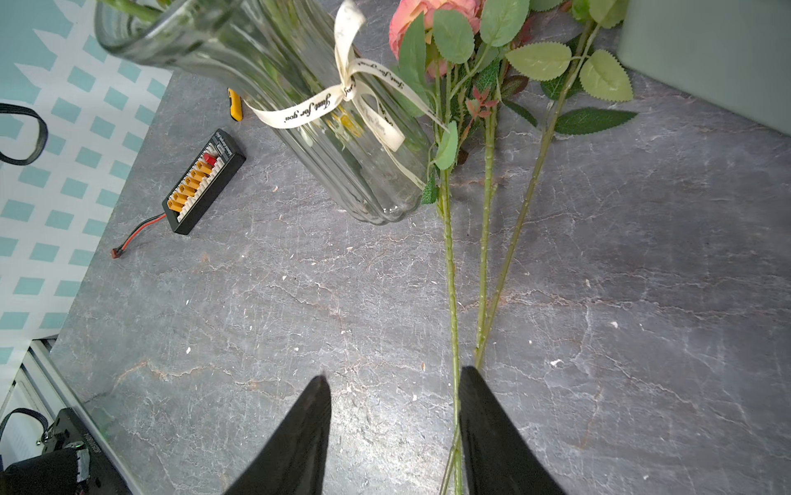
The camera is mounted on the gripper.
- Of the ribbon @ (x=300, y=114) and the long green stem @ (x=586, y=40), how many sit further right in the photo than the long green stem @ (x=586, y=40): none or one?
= none
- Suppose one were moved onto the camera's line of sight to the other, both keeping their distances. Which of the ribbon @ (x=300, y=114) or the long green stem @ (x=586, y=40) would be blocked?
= the long green stem
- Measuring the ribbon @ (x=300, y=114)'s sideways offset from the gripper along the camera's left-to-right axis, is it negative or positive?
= negative
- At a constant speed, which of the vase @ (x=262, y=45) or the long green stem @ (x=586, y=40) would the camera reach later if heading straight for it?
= the long green stem
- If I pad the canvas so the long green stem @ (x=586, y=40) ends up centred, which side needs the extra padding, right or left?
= right
